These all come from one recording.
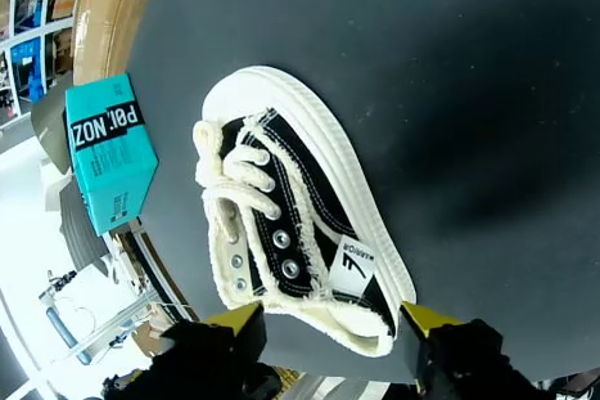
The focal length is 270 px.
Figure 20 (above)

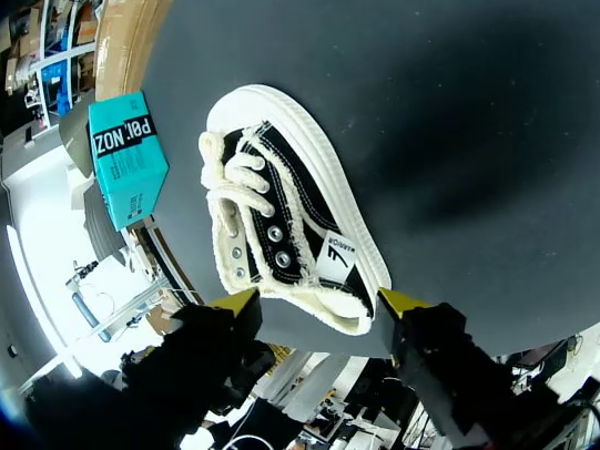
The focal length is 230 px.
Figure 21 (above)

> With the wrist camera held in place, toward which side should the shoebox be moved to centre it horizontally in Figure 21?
right
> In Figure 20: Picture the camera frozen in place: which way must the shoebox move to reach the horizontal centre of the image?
right
